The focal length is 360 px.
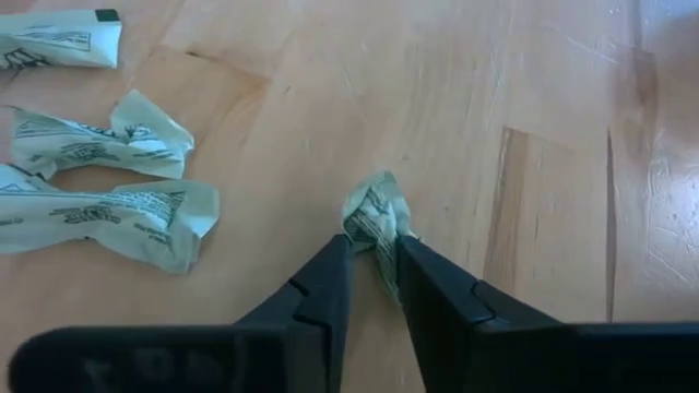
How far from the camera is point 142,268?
0.10m

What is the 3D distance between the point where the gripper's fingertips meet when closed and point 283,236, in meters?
0.03

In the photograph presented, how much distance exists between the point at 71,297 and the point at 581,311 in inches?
6.04

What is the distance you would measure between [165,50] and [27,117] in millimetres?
47

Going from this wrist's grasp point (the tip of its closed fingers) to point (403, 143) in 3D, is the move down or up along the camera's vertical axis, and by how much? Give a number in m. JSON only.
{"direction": "up", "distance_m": 0.037}

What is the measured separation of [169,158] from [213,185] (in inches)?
0.58

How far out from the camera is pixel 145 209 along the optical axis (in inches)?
3.83

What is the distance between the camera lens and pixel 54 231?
0.302 feet

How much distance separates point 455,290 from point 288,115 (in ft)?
0.27

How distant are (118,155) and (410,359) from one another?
0.333 feet

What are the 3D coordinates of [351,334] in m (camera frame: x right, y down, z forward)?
(0.001, 0.041, 0.104)

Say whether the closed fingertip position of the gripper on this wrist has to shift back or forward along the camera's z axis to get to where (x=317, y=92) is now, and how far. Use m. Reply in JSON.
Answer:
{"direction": "forward", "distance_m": 0.020}

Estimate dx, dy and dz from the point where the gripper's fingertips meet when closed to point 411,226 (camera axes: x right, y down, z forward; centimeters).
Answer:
(1.0, -0.8, 0.7)

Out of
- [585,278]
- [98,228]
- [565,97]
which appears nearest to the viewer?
[98,228]

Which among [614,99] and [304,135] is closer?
[304,135]

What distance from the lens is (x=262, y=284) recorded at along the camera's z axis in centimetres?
10.5

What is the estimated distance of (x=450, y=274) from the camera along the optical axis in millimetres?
80

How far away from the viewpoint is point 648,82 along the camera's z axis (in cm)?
15.3

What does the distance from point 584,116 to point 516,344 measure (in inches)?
5.03

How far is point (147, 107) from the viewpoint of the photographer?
106 mm

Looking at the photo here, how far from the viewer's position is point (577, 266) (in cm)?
12.0

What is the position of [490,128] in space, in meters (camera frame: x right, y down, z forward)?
(0.054, -0.025, 0.134)

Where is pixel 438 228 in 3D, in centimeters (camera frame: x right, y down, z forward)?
(3.0, 1.1, 11.8)

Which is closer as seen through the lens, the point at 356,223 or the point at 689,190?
the point at 356,223

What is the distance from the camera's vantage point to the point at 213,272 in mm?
104

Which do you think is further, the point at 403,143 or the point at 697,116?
the point at 697,116

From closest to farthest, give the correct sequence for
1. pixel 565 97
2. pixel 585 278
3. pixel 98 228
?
1. pixel 98 228
2. pixel 585 278
3. pixel 565 97
